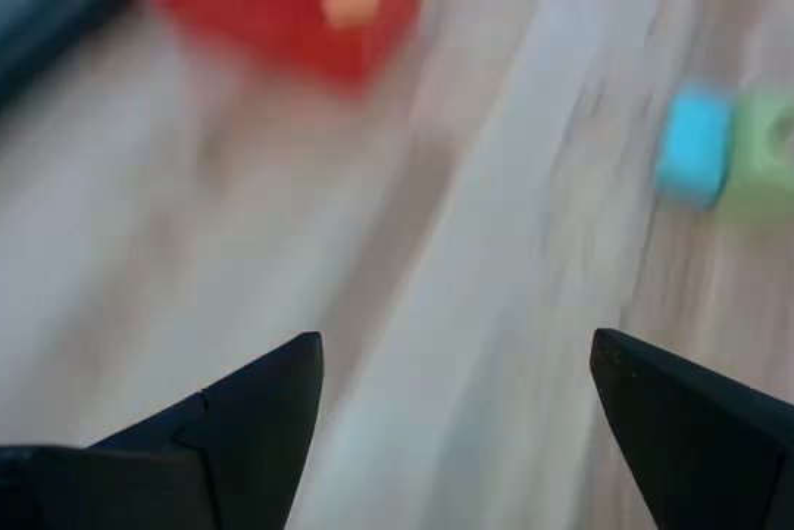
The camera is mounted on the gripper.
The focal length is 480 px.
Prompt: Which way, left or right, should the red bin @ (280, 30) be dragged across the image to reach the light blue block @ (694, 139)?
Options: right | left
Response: right

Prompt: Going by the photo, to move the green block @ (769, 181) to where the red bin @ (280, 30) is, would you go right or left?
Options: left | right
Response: left

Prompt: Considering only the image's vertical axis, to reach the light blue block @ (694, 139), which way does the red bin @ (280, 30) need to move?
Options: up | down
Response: down

